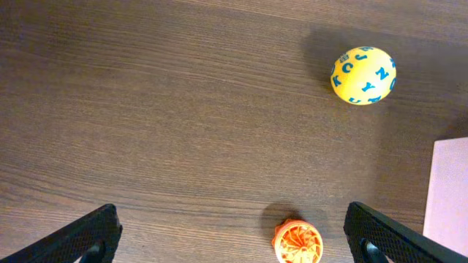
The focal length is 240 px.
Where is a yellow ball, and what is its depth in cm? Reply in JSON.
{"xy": [363, 77], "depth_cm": 24.7}
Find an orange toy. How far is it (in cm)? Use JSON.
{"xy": [296, 242], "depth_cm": 24.8}
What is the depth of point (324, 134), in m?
0.297
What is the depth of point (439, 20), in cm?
33.0
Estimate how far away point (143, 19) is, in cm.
30.7
